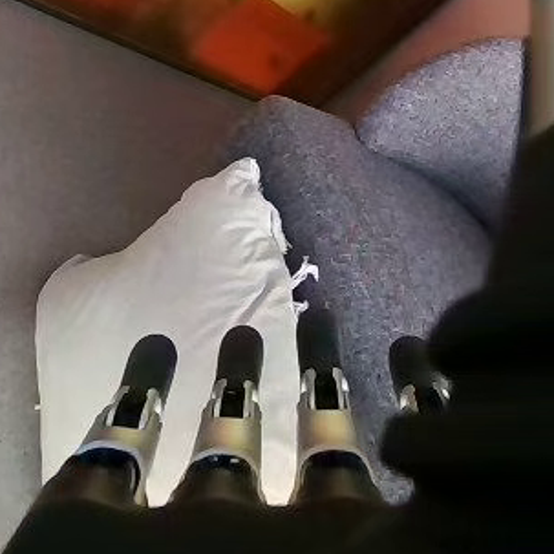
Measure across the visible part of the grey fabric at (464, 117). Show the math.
Actual span ~ 26.1 cm
Edge pixels: (425, 176), (518, 38)
Apparent span = sqrt((518 - 425)**2 + (176 - 38)**2) = 166 px
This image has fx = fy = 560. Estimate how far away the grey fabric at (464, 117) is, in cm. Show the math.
Distance = focal length * actual span / apparent span = 560 * 26.1 / 166 = 88.0 cm
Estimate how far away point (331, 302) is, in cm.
65.4
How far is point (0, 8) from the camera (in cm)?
104.3
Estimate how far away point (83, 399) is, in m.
0.616
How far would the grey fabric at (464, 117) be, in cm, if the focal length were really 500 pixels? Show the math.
Distance = focal length * actual span / apparent span = 500 * 26.1 / 166 = 78.6 cm
